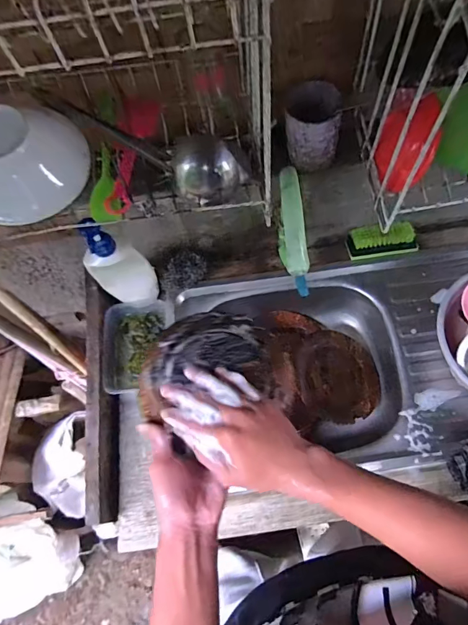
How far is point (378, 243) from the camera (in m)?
0.772
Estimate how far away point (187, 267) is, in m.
0.750
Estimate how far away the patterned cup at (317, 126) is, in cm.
61.3
